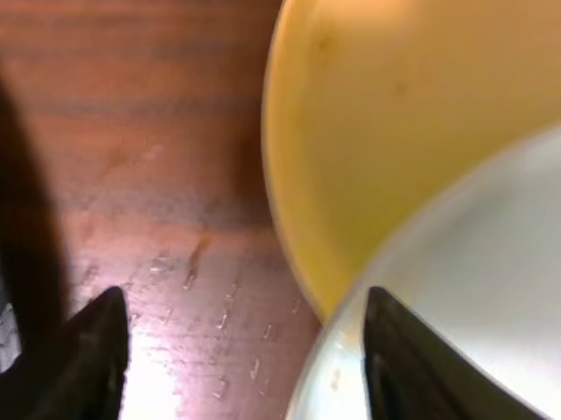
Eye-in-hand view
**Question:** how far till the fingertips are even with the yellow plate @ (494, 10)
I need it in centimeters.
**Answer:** Looks like 8.1 cm.

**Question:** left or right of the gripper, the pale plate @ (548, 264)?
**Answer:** Right!

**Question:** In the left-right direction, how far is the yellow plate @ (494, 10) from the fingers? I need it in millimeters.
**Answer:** Probably 78 mm to the right.

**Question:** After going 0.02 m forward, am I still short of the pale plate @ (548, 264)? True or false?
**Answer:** True.

